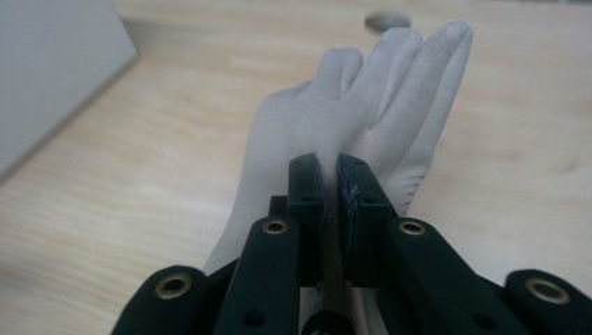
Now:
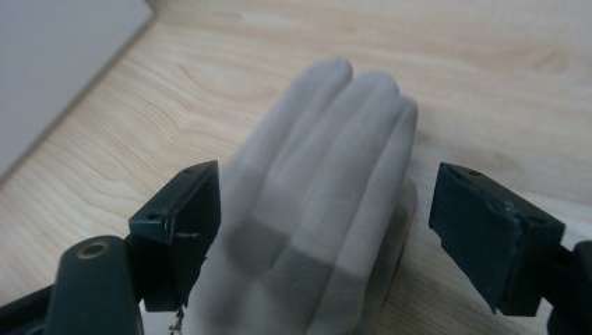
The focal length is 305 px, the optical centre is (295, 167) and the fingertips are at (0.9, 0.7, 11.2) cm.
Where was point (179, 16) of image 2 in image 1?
[161, 58]
